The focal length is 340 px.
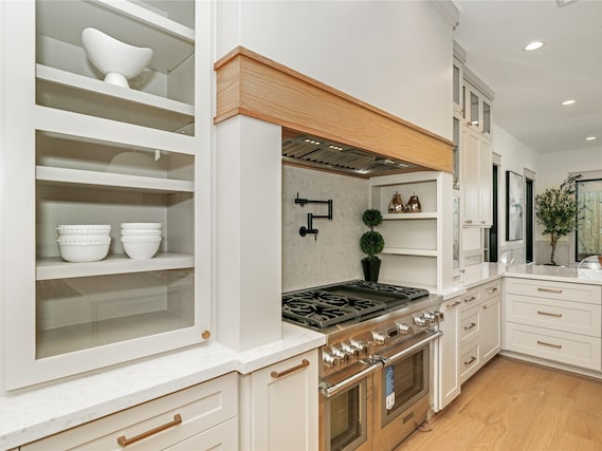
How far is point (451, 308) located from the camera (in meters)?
2.47

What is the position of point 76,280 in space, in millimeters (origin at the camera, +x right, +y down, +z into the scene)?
(-736, 180, 1086)

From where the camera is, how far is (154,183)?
1.22 meters

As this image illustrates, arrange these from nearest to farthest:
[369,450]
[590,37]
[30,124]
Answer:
1. [30,124]
2. [369,450]
3. [590,37]

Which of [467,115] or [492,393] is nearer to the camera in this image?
[492,393]

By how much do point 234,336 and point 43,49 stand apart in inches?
44.6

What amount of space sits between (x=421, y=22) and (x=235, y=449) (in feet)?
8.66

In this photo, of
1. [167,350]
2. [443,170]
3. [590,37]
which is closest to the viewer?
[167,350]

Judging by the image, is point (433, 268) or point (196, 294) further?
point (433, 268)

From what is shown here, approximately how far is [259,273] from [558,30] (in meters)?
3.23

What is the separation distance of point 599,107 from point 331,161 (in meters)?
4.48

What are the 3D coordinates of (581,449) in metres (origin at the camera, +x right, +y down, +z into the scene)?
(1.73, 1.38, 2.13)

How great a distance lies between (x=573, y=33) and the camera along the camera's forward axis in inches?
112

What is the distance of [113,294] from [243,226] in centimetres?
53

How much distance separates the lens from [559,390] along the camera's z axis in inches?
114

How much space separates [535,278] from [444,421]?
178 cm

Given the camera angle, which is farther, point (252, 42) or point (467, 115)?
point (467, 115)

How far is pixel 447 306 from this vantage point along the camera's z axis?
2404 mm

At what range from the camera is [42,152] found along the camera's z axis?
101 cm

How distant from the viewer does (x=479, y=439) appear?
2.18 metres

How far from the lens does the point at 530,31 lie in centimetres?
281

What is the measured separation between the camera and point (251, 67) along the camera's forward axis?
1.27m

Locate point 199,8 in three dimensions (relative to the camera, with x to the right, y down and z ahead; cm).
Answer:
(-40, -85, 131)
